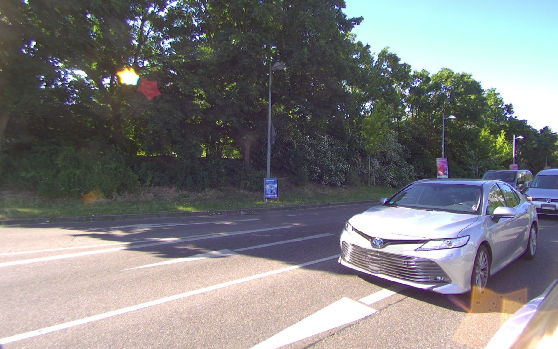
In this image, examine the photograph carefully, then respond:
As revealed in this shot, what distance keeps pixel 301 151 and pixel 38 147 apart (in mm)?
13949

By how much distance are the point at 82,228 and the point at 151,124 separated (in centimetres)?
481

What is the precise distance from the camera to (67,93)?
15.3 m

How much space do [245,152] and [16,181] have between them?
9824 millimetres

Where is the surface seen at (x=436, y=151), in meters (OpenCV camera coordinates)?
(17.94, -2.56, 34.59)

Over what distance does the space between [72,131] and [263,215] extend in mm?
10408

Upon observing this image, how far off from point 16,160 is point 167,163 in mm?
6268

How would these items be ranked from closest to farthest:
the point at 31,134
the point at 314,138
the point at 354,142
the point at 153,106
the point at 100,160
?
the point at 153,106
the point at 100,160
the point at 31,134
the point at 314,138
the point at 354,142

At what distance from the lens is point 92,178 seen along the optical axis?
38.9 ft

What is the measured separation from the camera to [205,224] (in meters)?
8.89

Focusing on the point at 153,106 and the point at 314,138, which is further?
the point at 314,138

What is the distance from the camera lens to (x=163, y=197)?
12967 millimetres

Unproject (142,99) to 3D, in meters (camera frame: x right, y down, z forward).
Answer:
(-5.28, -2.79, 11.54)

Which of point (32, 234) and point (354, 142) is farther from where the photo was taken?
point (354, 142)

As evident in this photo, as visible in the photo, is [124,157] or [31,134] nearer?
[124,157]

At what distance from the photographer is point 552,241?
23.0 ft

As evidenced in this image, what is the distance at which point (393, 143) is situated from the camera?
27.2 m

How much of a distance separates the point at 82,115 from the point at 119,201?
19.4 feet

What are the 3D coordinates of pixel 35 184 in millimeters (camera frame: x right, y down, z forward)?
(-9162, 349, 11185)

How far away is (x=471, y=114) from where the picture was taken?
30661mm

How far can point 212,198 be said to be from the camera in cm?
1383

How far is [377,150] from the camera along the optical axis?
22.4 meters

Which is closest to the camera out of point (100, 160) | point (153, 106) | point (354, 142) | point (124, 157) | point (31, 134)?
point (153, 106)
